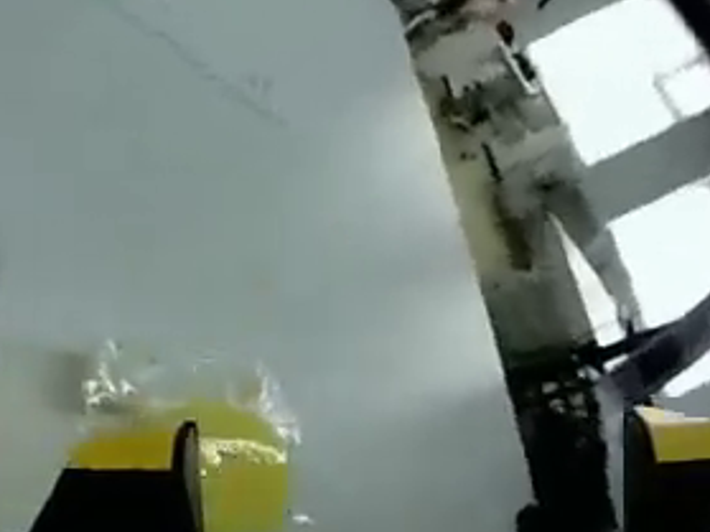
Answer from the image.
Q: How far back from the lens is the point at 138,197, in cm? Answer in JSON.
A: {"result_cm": 30.2}
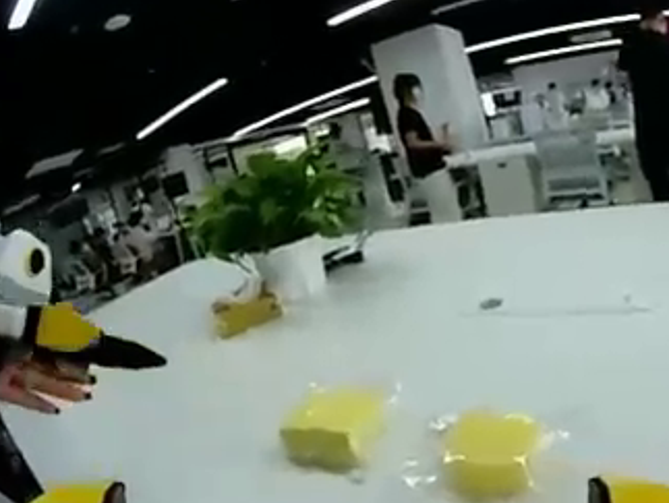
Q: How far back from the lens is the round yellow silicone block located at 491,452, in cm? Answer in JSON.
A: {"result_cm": 28.9}
